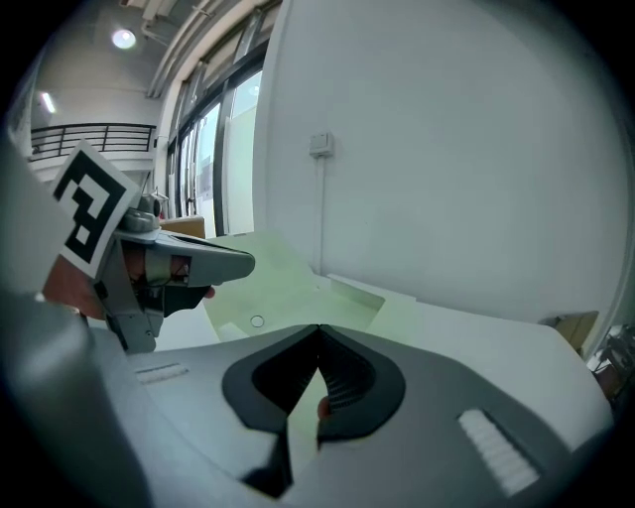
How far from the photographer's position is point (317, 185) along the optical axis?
1.808ft

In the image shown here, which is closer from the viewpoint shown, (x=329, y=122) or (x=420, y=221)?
(x=420, y=221)

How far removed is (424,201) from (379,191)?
14.5 centimetres

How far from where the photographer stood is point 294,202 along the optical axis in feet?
2.014

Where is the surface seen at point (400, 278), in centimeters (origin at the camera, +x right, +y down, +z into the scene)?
(27.3, 9.0, 47.0)

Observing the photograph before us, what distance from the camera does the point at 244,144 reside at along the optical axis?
112.0cm

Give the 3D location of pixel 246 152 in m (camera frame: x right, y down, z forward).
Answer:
(-0.652, -0.889, 1.125)

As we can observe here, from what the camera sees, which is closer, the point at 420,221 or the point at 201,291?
the point at 201,291

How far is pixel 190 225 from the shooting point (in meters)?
0.699

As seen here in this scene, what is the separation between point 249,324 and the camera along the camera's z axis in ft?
0.938

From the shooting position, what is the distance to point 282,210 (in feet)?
2.128

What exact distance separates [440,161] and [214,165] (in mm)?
1836

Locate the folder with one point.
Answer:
[287, 289]

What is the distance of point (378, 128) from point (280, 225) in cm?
54.7

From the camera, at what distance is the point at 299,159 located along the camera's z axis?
1.836ft

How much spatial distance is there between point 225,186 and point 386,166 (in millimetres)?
1577

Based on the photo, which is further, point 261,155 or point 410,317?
point 261,155

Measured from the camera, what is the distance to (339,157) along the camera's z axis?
1.606ft
